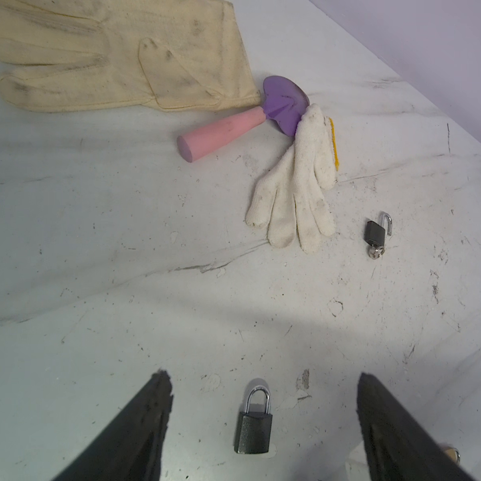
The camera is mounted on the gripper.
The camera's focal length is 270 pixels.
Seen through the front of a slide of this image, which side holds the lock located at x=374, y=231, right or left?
right
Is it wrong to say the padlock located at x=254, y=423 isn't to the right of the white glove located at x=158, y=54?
yes
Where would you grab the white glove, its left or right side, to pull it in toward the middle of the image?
right
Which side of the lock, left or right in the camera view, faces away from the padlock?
right
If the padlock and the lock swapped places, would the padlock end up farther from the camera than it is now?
yes
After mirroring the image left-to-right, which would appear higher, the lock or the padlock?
the lock
